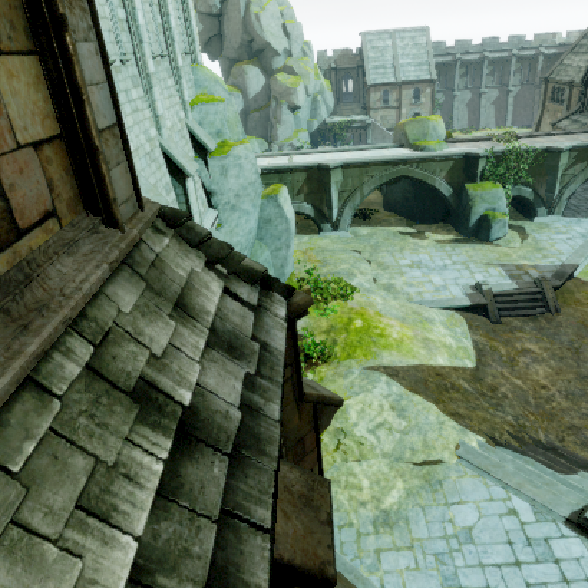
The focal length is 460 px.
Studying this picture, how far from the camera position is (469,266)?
25.2 m

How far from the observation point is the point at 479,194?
27648mm

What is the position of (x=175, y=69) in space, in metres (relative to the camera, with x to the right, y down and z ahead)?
(-3.90, -7.48, 14.81)

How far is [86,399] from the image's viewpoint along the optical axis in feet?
8.48

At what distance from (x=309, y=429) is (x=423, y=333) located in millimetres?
14852

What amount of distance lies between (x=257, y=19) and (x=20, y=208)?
5854 cm

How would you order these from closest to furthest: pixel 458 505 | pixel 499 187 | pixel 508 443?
pixel 458 505 < pixel 508 443 < pixel 499 187

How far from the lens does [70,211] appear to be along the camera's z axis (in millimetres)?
3329

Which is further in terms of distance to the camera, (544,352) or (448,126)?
(448,126)

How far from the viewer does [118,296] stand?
10.6 ft

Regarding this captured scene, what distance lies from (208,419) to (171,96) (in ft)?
45.0

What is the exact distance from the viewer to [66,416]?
244cm

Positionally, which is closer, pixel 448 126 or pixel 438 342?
pixel 438 342

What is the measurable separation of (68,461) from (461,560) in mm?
12476

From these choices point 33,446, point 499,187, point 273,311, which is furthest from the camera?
point 499,187

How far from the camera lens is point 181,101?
1531cm

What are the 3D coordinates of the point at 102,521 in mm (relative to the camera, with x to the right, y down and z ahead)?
(-878, 1036, 2276)

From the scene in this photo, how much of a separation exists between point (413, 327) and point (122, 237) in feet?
59.1

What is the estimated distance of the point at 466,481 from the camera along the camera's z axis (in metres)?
13.8

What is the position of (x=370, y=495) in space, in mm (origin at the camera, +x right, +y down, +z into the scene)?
(2266, 5774, 13805)

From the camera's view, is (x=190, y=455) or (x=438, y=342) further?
(x=438, y=342)

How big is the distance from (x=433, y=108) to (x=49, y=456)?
66860 millimetres

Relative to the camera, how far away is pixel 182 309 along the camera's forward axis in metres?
3.77
